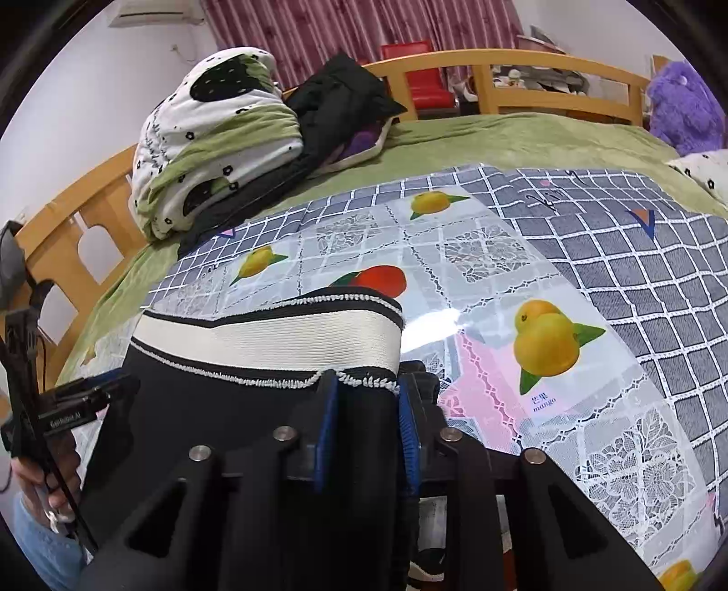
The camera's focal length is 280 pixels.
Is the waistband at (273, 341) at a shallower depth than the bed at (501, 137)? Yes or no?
Yes.
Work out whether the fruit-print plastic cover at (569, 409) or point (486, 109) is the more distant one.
Point (486, 109).
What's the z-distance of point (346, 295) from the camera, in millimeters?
144 mm.
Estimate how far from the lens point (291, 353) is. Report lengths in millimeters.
143 mm.
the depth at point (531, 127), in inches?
20.9 in.
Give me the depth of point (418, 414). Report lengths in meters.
0.086 m.
